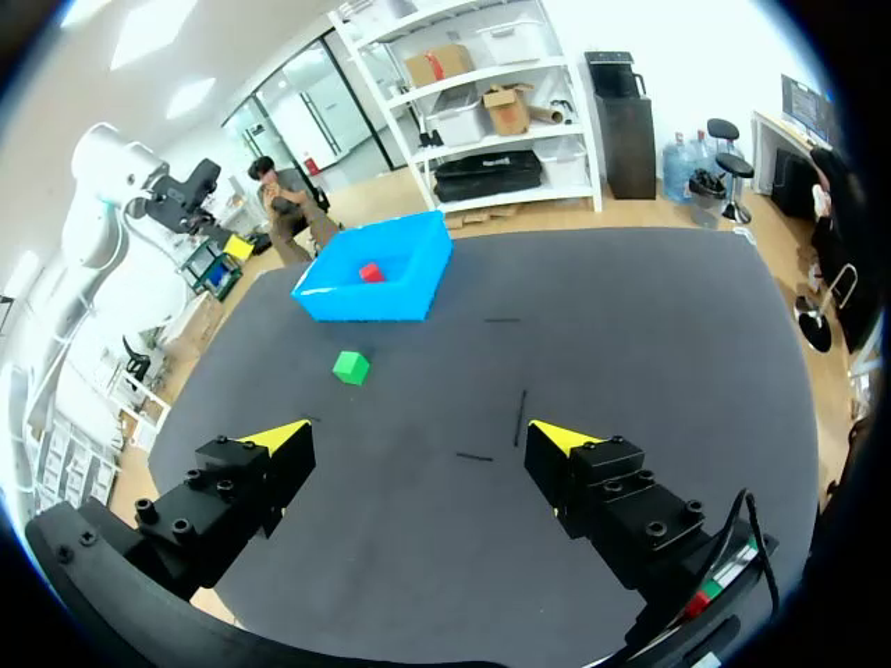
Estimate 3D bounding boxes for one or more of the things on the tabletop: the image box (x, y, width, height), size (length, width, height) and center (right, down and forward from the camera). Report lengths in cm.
- green cube: [333, 351, 37, 34], [3.4, 3.2, 2.8], [-11.6, 4.7, 35.9] cm

